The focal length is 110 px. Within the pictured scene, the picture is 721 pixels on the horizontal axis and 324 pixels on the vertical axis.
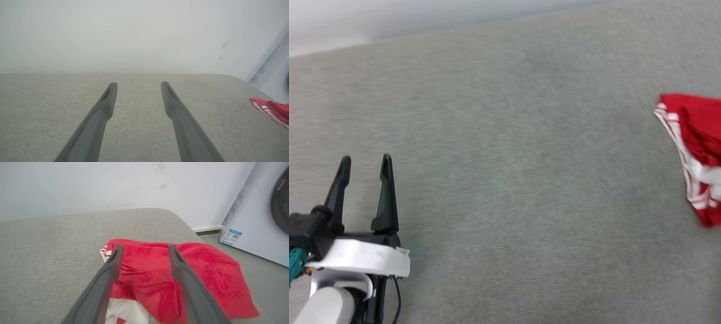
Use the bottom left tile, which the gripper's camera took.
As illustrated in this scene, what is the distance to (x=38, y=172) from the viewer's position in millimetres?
390

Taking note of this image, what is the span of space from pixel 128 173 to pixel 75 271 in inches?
17.55

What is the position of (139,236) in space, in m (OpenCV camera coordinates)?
(-0.010, -0.014, 0.260)

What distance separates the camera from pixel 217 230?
0.841m

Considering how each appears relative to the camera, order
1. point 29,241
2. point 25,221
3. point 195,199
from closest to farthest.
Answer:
point 29,241 < point 25,221 < point 195,199

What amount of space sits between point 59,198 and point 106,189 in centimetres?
20.5

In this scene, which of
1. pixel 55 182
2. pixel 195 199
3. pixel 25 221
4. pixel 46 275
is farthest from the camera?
pixel 195 199

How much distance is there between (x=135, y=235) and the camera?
10.28 inches

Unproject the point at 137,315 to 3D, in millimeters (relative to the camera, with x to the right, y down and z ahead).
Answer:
(-8, 80, 117)

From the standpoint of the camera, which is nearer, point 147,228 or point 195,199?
point 147,228

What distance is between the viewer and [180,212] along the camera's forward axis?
64.1 cm

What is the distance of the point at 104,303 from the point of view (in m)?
0.064

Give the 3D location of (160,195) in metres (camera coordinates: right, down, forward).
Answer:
(0.084, -0.233, 0.554)

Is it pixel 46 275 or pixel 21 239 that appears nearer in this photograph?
pixel 46 275

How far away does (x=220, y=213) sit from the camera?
2.351 feet

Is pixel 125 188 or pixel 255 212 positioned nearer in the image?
pixel 125 188

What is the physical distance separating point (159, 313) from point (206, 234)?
0.903 meters

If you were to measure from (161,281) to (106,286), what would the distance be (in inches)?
2.96

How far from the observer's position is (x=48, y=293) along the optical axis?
5.91 inches

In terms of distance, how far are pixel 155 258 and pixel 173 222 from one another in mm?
187

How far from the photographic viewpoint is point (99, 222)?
0.294 metres

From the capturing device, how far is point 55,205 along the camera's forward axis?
1.569 feet

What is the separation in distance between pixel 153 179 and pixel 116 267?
520 millimetres
